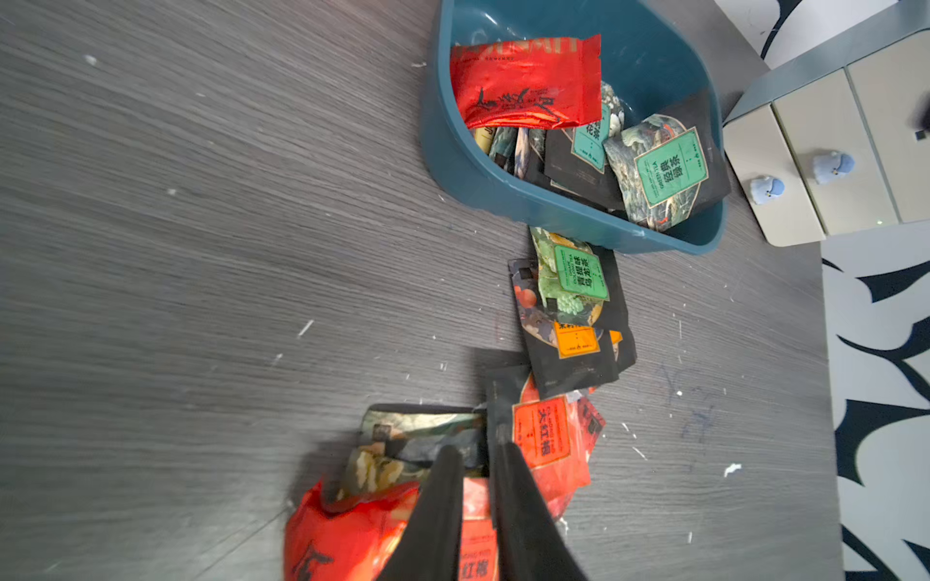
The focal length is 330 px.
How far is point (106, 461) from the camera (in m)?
0.13
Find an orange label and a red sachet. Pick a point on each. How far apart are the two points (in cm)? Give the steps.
Orange label: pixel (540, 418), depth ≈ 20.9 cm
Red sachet: pixel (521, 83), depth ≈ 19.7 cm
Offset in the image plane ≈ 19.5 cm
Depth offset = 20.9 − 19.7 = 1.2 cm
Straight-line distance = √(offset in the image plane² + depth offset²) = √(19.5² + 1.2²) = 19.5 cm
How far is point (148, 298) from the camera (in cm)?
13.8
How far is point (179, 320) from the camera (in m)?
0.14
